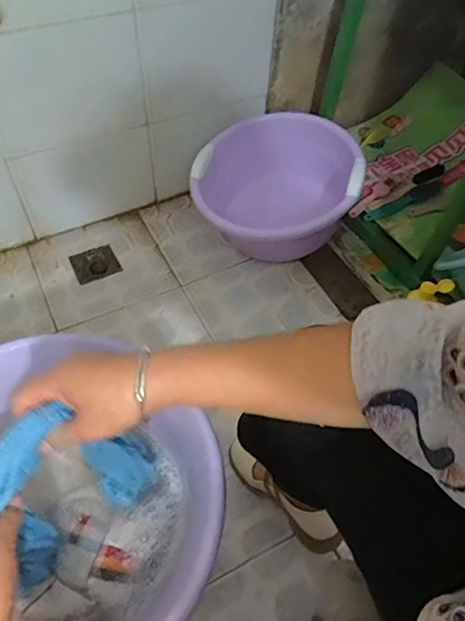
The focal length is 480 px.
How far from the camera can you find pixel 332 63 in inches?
47.81

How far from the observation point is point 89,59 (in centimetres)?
98.8

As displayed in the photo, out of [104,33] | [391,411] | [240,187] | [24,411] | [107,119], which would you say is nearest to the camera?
[391,411]

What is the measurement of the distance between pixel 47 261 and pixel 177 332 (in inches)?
15.47

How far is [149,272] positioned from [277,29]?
65.1 centimetres

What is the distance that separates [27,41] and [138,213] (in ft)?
1.587

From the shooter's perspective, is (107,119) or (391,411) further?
(107,119)

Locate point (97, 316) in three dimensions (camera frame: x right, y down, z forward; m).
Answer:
(-0.317, 0.013, 1.134)

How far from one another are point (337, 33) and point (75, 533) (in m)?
1.152

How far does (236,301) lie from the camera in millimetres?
1130

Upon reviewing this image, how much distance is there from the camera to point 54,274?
3.857 feet

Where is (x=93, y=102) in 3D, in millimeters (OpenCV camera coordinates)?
(-304, -456, 1062)

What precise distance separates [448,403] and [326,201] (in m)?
0.969

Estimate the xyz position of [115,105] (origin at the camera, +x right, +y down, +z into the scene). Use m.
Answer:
(-0.262, -0.460, 1.087)

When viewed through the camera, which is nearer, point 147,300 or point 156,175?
point 147,300

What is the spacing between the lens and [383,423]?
13.94 inches

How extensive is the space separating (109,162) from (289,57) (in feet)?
1.689

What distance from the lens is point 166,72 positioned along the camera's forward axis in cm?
108.6

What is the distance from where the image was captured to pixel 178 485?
1.903 ft

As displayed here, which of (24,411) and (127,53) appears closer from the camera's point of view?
(24,411)

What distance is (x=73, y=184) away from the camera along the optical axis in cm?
118.8

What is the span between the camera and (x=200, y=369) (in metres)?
0.366

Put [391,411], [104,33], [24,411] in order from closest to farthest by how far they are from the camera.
[391,411] < [24,411] < [104,33]
